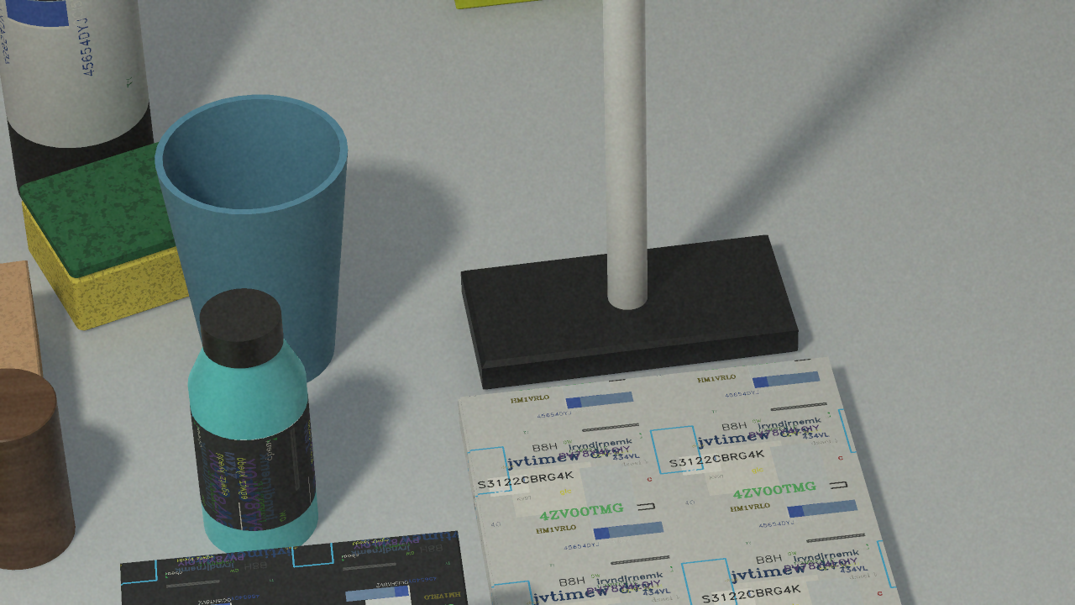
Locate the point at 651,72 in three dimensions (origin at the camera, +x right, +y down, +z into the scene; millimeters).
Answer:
(50, -101, 1647)

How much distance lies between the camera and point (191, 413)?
139.3cm

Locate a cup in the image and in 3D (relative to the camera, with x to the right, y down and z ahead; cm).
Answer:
(269, 241), at (-10.3, -2.3, 143.1)

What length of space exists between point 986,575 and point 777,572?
0.265 feet

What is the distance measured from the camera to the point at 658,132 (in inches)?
63.56

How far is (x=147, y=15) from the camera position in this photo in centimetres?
168.9

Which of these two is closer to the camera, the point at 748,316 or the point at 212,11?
the point at 748,316

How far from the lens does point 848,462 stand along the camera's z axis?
1434 mm

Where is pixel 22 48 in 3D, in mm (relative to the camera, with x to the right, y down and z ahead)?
(-210, -103, 1523)

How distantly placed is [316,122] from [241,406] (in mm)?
146

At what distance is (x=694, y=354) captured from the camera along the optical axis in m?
1.49

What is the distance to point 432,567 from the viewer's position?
4.298 feet

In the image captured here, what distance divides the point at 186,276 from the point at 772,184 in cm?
26.7

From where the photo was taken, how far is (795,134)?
161.1 centimetres

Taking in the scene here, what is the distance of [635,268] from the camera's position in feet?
4.89

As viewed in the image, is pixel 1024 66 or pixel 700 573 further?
pixel 1024 66

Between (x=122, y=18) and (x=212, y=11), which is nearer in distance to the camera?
(x=122, y=18)

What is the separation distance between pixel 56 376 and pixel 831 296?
0.32 meters
